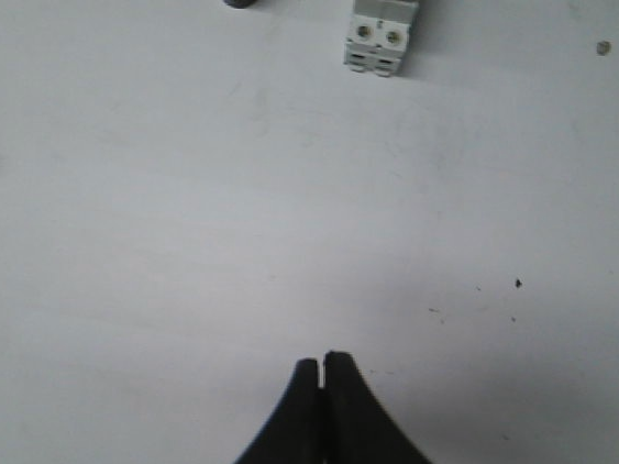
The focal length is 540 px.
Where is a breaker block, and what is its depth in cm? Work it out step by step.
Pixel: (382, 33)
Endpoints: (349, 27), (409, 40)
Size in the image = sqrt((409 - 349)^2 + (40 - 27)^2) = 61 px
Actual size: about 3.6 cm
Depth = focal length * actual size / size in the image = 540 * 3.6 / 61 = 31.9 cm
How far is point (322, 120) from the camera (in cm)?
36.0
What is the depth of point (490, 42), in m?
0.363
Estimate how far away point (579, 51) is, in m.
0.363
